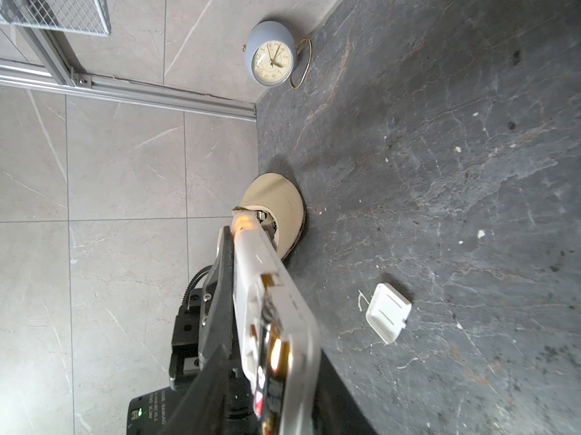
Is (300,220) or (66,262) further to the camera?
(66,262)

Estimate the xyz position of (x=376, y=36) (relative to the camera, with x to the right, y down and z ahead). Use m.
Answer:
(0.099, -0.199, 0.297)

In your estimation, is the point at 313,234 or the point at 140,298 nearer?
the point at 313,234

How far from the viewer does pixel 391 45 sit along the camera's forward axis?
28.0 cm

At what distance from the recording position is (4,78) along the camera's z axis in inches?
17.27

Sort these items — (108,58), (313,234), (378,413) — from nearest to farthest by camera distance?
(378,413), (313,234), (108,58)

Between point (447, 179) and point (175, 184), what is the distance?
0.582m

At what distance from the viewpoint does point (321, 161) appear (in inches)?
15.58

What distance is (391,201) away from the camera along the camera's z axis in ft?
0.935

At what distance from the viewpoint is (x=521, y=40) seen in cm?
19.0

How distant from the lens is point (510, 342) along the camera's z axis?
0.198 metres

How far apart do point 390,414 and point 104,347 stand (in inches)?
23.52

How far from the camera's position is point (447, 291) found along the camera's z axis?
0.775ft

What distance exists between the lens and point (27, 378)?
45.9 centimetres

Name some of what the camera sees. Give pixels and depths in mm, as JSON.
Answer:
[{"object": "battery", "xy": [272, 357], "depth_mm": 71}]

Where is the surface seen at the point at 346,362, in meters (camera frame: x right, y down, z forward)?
(0.078, 0.193, 0.354)

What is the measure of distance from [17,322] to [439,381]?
73.7cm

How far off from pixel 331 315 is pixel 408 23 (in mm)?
354
